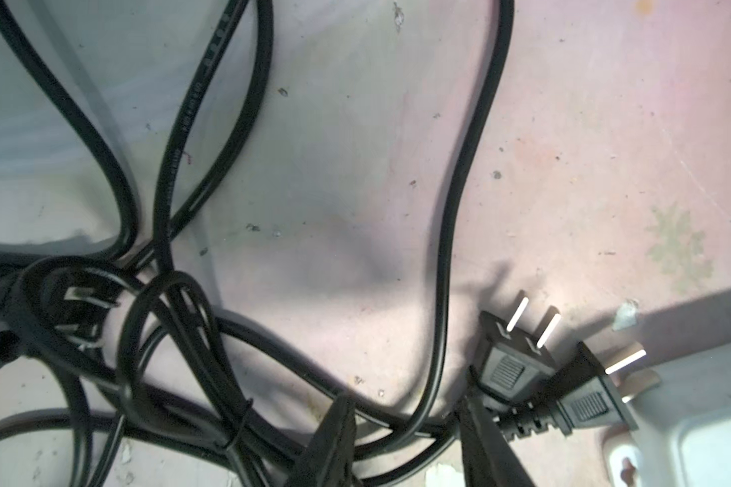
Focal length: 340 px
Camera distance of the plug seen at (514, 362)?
~12.3 centimetres
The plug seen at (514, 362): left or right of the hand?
right
